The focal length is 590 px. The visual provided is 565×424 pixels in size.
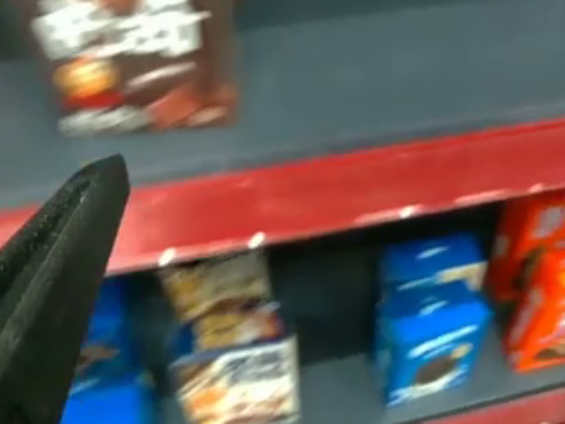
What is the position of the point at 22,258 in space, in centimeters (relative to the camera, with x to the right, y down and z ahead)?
(-4.2, 0.7, 9.6)

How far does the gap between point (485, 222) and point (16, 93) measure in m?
0.52

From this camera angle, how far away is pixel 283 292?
69.5 cm

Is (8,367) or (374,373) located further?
(374,373)

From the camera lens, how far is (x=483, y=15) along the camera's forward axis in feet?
1.23

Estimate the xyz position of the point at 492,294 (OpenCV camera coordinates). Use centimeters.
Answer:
(23.8, 9.4, 66.9)

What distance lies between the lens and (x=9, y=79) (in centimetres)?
35.0

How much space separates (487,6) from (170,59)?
0.729 feet

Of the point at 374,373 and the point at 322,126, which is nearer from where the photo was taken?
the point at 322,126

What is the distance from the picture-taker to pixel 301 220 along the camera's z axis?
298 mm

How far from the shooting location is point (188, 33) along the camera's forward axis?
0.27 metres

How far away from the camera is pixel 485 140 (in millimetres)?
298

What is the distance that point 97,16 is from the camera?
0.26 metres

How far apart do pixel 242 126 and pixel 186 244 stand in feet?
0.22

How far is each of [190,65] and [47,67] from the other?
2.54 inches

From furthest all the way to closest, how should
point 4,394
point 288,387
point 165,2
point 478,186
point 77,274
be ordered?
point 288,387
point 478,186
point 165,2
point 77,274
point 4,394

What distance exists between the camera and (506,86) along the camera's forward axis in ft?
1.05

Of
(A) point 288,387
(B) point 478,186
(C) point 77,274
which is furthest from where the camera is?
(A) point 288,387

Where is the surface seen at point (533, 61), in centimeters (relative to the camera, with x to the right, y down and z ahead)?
(14.4, -8.6, 33.7)

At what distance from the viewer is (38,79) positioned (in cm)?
34.9

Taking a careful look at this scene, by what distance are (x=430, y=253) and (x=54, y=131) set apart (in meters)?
0.38

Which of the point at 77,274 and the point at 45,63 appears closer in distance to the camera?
the point at 77,274

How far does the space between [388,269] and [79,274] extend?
49.0 cm
